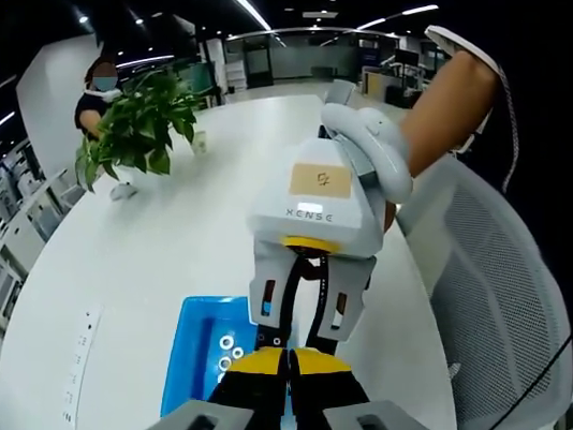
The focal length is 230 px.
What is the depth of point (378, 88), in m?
3.650
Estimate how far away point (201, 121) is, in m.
1.134
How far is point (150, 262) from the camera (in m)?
0.389
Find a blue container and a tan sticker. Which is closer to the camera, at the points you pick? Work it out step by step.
Blue container: pixel (209, 320), depth ~ 29.4 cm
Tan sticker: pixel (311, 180), depth ~ 9.1 cm
Compare the depths: 9.1 < 29.4
Answer: tan sticker
